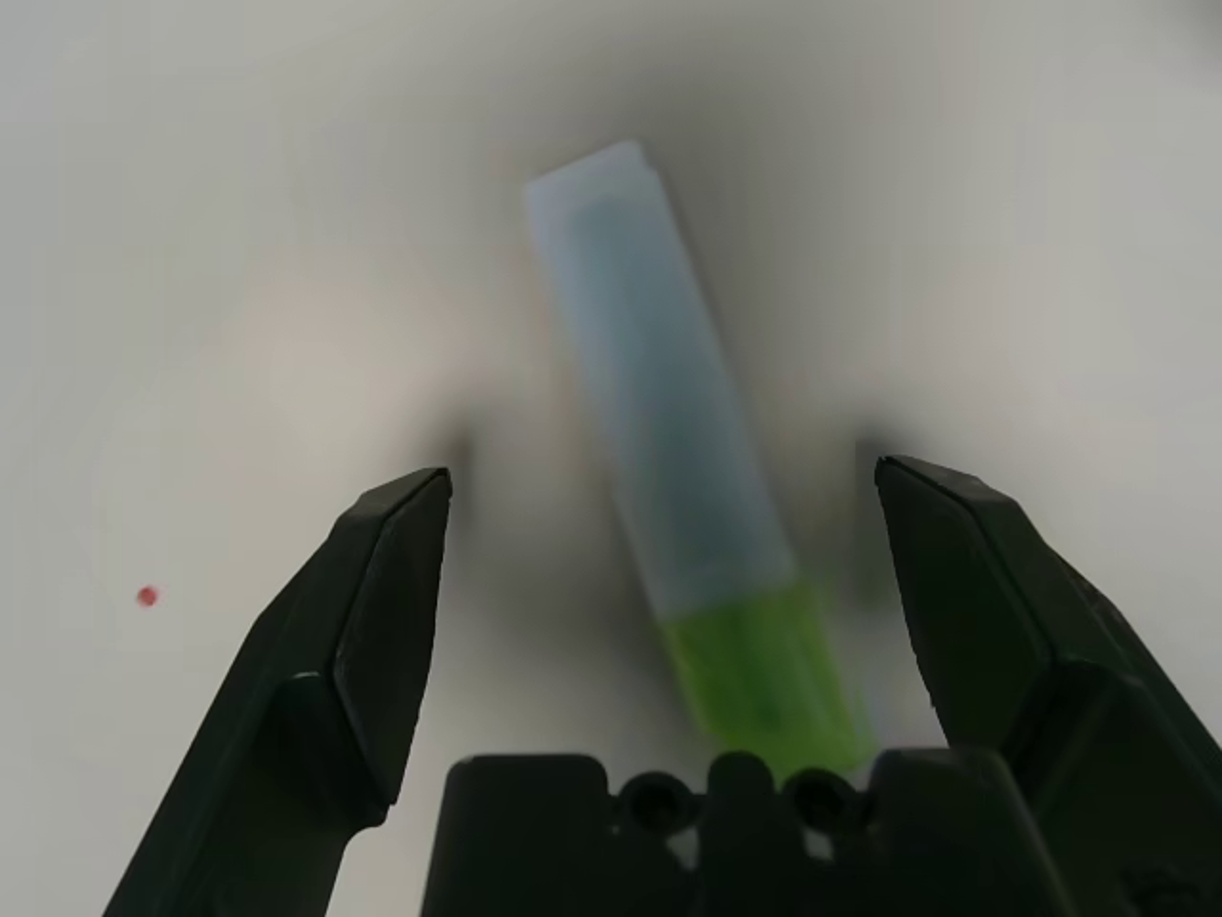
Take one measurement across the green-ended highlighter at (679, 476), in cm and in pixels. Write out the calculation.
True span ≈ 2.6 cm
Edge pixels: (618, 499), (754, 450)
Span in pixels = √((754 − 618)² + (499 − 450)²) = 145 px
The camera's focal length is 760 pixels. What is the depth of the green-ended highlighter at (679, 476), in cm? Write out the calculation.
Distance from the camera = focal length × true span / span in pixels = 760 × 2.6 / 145 = 13.6 cm
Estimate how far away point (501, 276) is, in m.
0.136
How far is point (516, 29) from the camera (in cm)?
13.2
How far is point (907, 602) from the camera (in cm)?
11.1
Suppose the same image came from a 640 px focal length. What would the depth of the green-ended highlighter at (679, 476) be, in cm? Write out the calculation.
Distance from the camera = focal length × true span / span in pixels = 640 × 2.6 / 145 = 11.5 cm
